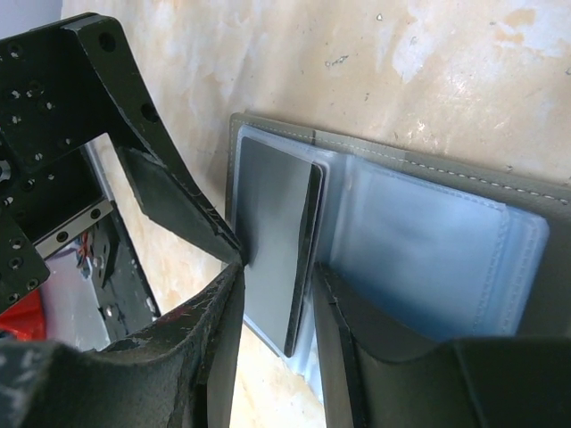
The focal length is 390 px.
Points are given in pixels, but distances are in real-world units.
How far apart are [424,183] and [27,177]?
17.4 centimetres

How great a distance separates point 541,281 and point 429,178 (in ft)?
0.134

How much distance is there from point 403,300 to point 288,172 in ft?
0.218

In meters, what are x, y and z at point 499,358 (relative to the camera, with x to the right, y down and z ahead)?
(0.018, 0.013, 0.033)

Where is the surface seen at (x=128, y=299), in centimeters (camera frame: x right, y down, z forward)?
(-14.4, 7.8, 35.2)

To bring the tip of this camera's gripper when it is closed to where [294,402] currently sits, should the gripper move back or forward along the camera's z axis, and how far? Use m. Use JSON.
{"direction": "forward", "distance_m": 0.026}

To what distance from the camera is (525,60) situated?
9.5 centimetres

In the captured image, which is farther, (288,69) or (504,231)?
(288,69)

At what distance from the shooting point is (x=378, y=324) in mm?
86

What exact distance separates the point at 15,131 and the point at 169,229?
3.10 inches

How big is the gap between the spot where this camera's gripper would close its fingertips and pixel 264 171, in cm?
4.5

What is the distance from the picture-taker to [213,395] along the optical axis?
82 millimetres

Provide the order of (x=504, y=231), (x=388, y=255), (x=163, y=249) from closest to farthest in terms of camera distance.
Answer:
(x=504, y=231) → (x=388, y=255) → (x=163, y=249)

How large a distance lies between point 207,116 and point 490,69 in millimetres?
159

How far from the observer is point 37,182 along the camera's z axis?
0.184 m

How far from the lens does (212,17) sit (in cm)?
21.5

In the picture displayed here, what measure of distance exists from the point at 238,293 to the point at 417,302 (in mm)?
57

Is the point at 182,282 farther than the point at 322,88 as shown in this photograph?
Yes

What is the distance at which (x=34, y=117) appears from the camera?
16.0 cm

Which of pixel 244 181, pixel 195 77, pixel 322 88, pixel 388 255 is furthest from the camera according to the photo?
pixel 195 77

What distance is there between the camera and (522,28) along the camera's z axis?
9.6 cm

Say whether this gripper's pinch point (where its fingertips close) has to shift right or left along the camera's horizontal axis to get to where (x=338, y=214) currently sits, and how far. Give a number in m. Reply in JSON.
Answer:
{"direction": "right", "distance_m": 0.022}

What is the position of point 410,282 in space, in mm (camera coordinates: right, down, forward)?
(39, 21, 119)

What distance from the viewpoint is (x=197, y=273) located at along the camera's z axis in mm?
245

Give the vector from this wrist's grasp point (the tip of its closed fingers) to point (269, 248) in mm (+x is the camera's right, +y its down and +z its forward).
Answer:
(-5, -6, 21)

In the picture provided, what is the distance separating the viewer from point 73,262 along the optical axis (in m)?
0.517
